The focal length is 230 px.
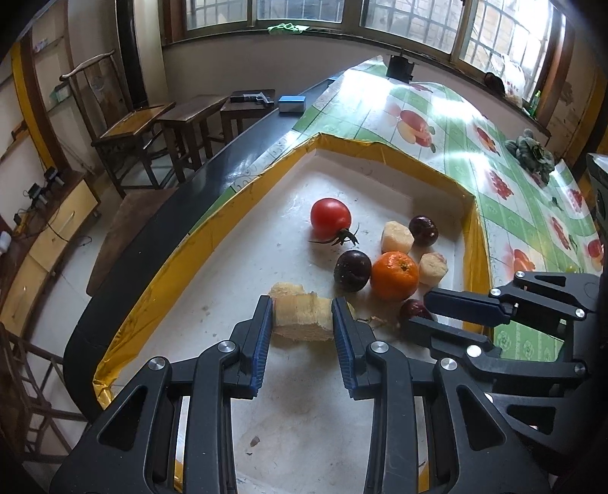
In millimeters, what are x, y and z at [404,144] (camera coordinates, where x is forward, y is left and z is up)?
(291, -149, 149)

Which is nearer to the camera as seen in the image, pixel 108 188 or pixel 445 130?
pixel 445 130

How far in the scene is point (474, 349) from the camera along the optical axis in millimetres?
79

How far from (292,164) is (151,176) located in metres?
1.243

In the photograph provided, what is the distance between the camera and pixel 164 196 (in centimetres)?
59.8

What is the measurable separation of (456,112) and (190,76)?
173.2 cm

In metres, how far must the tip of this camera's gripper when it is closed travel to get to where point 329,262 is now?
0.056

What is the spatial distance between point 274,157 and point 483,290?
0.737ft

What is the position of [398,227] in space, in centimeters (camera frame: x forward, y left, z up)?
(18.0, -8.0, 1.7)

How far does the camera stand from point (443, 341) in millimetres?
99

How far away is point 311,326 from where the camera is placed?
0.343ft

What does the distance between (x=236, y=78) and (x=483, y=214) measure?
161.1cm

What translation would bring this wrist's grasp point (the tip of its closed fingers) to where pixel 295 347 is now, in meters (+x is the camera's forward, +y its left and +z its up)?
(0.007, 0.004, -0.027)

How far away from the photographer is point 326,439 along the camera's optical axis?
4.06 inches

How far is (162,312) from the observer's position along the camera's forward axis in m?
0.122

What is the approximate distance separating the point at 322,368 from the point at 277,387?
30 mm

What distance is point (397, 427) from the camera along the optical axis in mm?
43

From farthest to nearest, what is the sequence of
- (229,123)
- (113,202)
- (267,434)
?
(113,202) → (229,123) → (267,434)

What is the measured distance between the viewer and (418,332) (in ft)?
0.373

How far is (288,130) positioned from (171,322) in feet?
0.904

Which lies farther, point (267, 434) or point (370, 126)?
point (370, 126)

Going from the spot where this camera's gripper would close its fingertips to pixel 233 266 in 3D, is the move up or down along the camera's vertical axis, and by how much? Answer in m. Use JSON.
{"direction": "up", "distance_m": 0.022}

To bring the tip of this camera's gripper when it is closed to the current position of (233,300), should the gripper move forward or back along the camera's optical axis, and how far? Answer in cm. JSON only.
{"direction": "forward", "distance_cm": 2.0}

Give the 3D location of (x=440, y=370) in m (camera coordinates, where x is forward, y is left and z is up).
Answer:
(0.061, -0.047, -0.042)

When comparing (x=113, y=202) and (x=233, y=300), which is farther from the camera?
(x=113, y=202)

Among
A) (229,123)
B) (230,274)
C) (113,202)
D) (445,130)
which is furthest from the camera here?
(113,202)

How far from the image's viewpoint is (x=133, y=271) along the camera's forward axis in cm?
15.9
